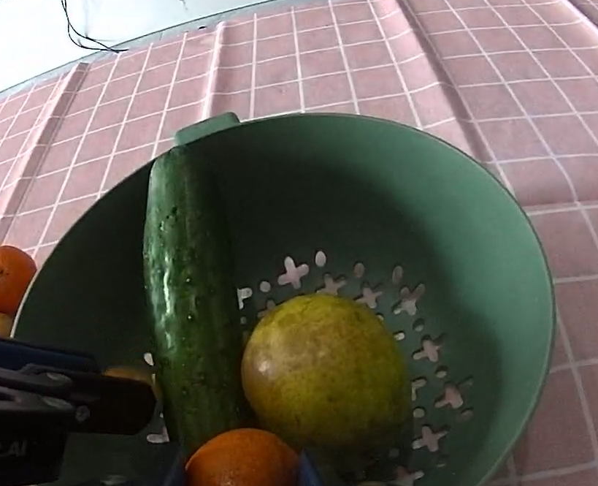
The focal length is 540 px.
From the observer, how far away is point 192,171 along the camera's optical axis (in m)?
0.23

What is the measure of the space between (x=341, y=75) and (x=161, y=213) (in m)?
0.25

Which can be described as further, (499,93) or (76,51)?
(76,51)

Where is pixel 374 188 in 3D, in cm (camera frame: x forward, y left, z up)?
(24.4, -3.4, 2.5)

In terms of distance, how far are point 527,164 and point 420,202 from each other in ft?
0.39

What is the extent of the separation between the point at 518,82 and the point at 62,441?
0.38 meters

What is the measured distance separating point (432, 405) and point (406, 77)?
0.862 feet

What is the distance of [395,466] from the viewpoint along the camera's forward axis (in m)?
0.20

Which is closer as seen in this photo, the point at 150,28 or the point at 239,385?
the point at 239,385

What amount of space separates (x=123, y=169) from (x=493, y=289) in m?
0.29

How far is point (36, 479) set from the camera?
0.10 m

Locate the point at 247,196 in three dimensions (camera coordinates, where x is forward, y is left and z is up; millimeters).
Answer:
(262, 24, 22)

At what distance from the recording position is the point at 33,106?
531 mm

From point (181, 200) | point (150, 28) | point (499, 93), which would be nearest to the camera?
point (181, 200)

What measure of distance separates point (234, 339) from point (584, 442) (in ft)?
0.49

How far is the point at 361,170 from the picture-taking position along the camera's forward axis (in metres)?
0.24

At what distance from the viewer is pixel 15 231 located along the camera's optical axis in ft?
1.23

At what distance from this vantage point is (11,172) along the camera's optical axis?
17.32 inches

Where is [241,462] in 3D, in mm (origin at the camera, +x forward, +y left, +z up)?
(129, 14, -55)

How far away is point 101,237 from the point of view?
231mm

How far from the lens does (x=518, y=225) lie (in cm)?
17.7

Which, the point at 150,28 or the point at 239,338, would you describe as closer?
the point at 239,338

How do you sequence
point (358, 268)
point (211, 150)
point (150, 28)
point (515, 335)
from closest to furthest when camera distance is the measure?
point (515, 335) < point (211, 150) < point (358, 268) < point (150, 28)
